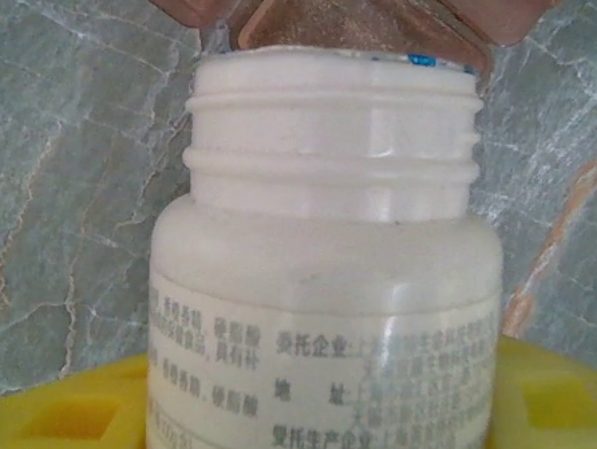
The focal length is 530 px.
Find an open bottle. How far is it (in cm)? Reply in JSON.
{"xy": [328, 279], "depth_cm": 5.4}
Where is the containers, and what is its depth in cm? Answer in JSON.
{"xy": [348, 4], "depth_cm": 8.6}
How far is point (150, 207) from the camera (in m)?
0.110
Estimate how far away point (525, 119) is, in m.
0.111
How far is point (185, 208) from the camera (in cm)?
6.5
